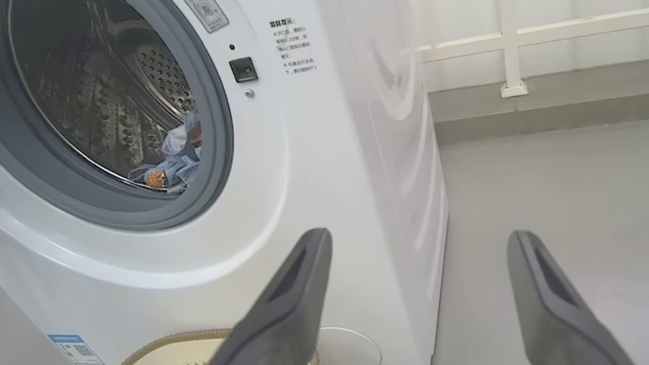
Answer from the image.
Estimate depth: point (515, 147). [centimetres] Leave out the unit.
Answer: 111.8
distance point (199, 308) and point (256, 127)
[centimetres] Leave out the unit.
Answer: 28.8
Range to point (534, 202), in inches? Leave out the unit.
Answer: 35.1
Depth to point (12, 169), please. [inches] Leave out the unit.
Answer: 24.1
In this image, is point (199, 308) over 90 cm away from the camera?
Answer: No.
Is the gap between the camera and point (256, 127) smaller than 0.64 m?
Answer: Yes.
